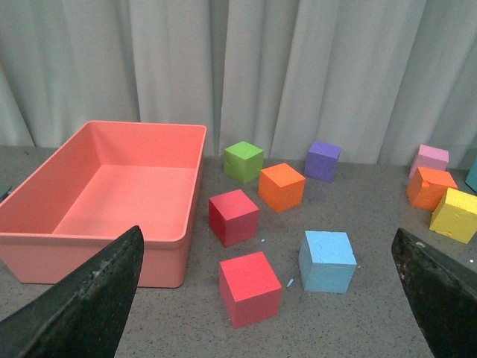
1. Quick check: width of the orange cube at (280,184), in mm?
87 millimeters
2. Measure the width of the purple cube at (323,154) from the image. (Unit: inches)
2.5 inches
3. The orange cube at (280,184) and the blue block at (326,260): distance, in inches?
7.2 inches
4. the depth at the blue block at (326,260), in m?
0.387 meters
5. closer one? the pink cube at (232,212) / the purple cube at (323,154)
the pink cube
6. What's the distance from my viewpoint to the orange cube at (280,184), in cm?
53.6 centimeters
